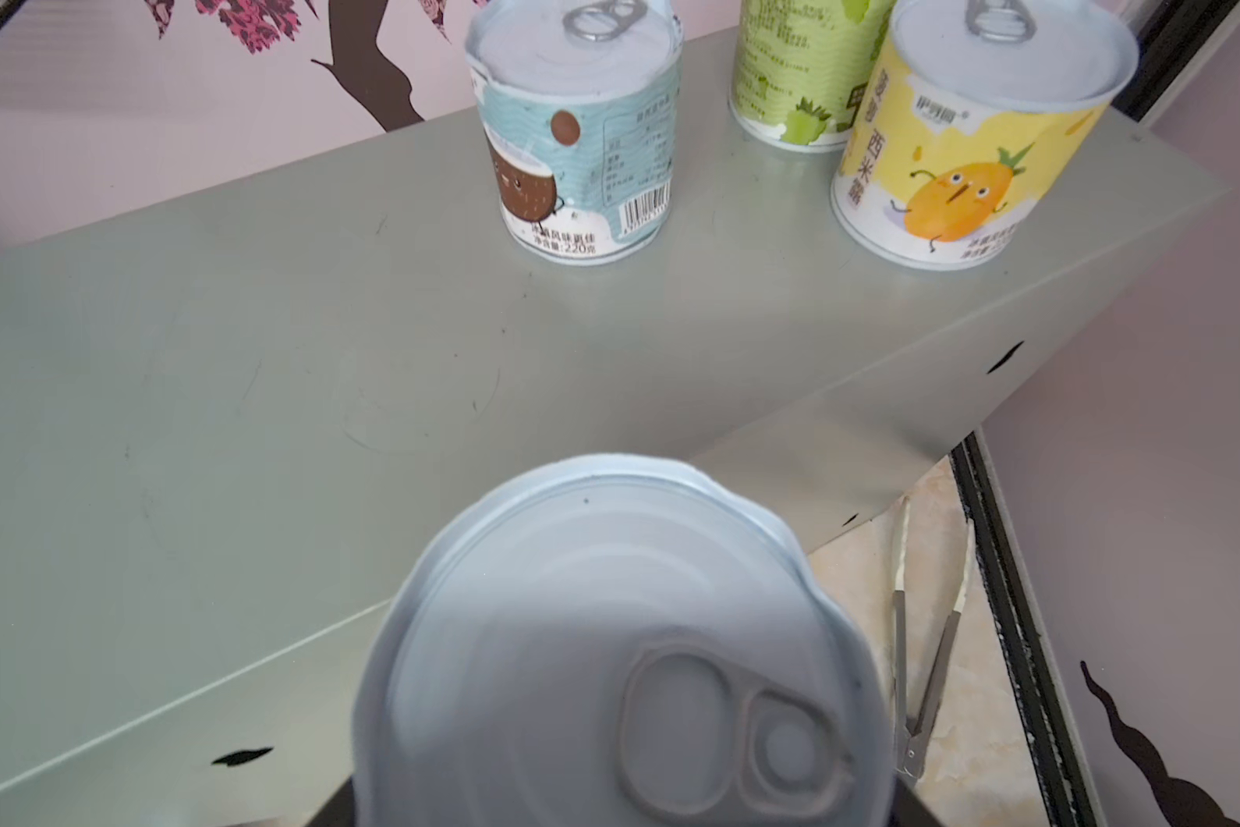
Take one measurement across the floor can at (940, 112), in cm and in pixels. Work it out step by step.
True size ≈ 6.9 cm
Opposite edges: (868, 87), (1070, 157)
Size in the image = √((1070 − 868)² + (157 − 87)²) = 214 px
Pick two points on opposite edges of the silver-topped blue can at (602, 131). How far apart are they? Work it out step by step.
True size ≈ 6.7 cm
Opposite edges: (485, 131), (674, 131)
Size in the image = 674 − 485 = 189 px
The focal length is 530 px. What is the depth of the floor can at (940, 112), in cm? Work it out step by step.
Depth = focal length × true size ÷ size in the image = 530 × 6.9 ÷ 214 = 17.1 cm
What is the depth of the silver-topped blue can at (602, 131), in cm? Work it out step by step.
Depth = focal length × true size ÷ size in the image = 530 × 6.7 ÷ 189 = 18.8 cm
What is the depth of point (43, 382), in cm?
19.1
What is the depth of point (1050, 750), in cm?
46.0
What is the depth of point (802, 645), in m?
0.078
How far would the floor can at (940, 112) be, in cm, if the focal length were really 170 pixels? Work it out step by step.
Depth = focal length × true size ÷ size in the image = 170 × 6.9 ÷ 214 = 5.5 cm
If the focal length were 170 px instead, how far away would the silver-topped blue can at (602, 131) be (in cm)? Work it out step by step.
Depth = focal length × true size ÷ size in the image = 170 × 6.7 ÷ 189 = 6.0 cm
